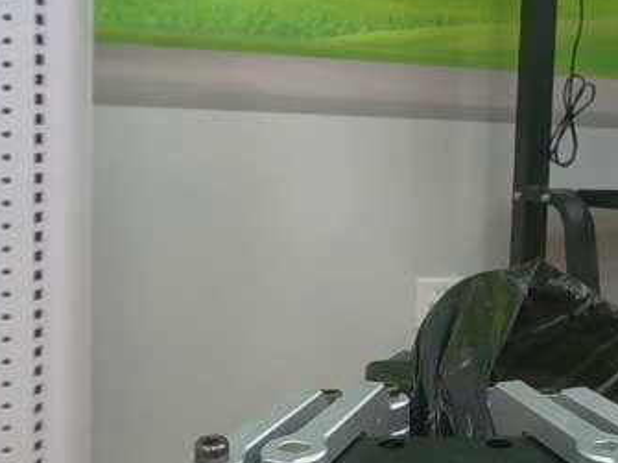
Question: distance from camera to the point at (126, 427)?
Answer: 43.4 inches

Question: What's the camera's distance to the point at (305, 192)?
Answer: 44.3 inches

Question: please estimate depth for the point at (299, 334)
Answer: 45.1 inches

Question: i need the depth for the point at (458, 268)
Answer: 47.0 inches

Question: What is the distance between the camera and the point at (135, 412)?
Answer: 43.4 inches

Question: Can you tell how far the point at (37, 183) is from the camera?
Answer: 21.3 inches

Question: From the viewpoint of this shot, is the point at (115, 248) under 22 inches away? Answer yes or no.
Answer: No

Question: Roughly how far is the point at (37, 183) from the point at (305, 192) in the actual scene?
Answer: 24.2 inches

